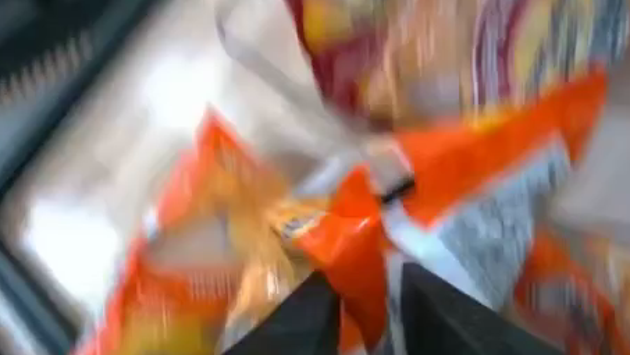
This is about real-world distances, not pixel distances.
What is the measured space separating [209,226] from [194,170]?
0.078 feet

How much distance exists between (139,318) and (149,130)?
0.810 ft

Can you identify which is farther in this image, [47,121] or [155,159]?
[47,121]

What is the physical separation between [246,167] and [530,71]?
135 mm

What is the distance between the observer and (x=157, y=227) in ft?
0.602

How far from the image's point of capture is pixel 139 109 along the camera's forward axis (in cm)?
40.7

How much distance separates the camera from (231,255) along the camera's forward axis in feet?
0.616

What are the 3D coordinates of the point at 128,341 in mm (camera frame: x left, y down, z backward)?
(73, 64, -174)

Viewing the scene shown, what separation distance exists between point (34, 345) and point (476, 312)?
350mm

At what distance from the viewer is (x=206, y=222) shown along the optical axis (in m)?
0.187

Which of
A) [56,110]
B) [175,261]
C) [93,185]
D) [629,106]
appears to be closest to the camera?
[175,261]

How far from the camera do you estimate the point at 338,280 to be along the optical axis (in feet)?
0.305

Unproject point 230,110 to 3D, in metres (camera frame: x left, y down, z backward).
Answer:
(0.068, -0.053, -0.369)

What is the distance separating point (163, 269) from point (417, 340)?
126 millimetres

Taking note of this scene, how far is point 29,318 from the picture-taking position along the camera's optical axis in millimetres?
334

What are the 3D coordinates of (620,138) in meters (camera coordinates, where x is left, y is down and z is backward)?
(-0.175, -0.022, -0.251)

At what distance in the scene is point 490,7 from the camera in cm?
21.0

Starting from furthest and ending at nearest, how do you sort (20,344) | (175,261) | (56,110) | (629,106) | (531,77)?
(56,110) → (20,344) → (629,106) → (531,77) → (175,261)

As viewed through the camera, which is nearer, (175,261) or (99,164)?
(175,261)

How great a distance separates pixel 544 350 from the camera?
6.3 centimetres

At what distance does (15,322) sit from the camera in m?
0.335
